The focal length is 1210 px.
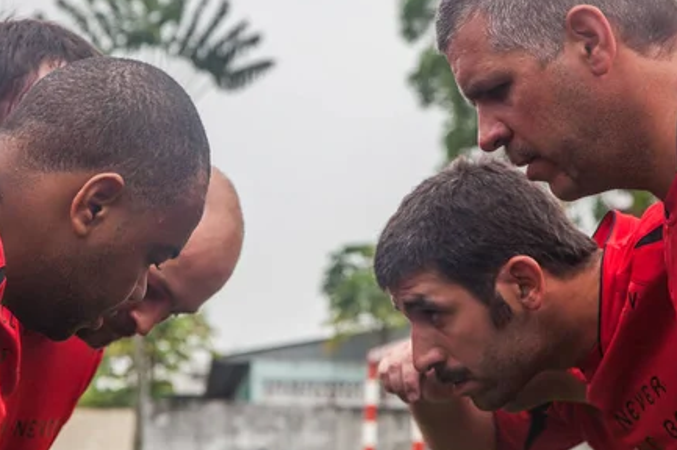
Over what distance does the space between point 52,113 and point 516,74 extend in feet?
3.53

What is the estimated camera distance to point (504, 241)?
11.7ft

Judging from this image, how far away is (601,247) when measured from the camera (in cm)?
376

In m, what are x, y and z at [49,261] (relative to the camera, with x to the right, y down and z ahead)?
(-0.65, 0.08, 2.72)

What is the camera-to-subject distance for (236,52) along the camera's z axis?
2652 centimetres

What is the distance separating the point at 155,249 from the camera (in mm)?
2839

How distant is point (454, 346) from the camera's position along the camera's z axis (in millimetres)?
3603

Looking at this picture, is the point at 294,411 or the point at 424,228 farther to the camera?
the point at 294,411

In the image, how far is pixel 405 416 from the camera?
2406 cm

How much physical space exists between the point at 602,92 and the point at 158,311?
5.73 ft

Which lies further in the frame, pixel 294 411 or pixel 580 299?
pixel 294 411

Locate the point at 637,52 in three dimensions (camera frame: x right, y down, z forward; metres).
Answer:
(0.68, -0.39, 2.80)

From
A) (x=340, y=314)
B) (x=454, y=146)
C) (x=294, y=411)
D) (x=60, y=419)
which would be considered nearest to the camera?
(x=60, y=419)

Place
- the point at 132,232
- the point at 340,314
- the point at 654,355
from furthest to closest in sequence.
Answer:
the point at 340,314
the point at 654,355
the point at 132,232

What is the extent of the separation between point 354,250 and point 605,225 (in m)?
30.7

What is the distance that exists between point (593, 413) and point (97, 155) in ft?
6.95

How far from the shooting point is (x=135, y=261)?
2.82m

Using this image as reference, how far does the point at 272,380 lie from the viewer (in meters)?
43.6

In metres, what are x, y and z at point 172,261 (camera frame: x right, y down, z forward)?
(-0.54, 0.12, 3.91)

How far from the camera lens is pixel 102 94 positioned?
278cm

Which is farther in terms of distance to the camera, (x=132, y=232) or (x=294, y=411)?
(x=294, y=411)

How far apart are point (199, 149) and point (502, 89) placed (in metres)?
0.73

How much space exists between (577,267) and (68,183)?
160 centimetres
